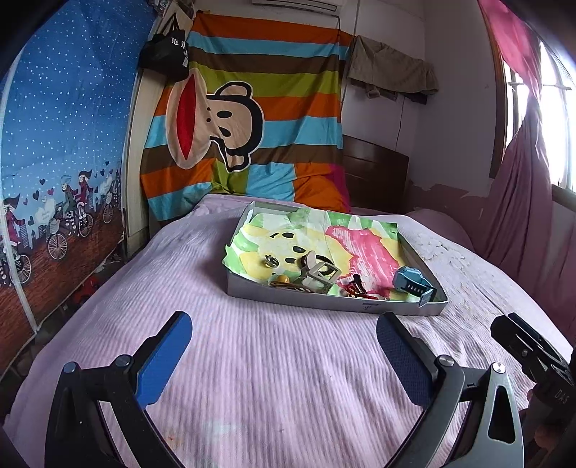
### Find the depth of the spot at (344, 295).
Roughly 30.5cm.

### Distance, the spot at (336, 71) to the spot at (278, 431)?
Best guess: 190.7cm.

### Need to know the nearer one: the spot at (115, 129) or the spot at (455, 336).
The spot at (455, 336) is nearer the lens.

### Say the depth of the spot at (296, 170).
I'd say 130.1cm.

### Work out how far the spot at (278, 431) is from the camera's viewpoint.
Maybe 12.3cm.

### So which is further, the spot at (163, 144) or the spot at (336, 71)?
The spot at (336, 71) is the farther one.

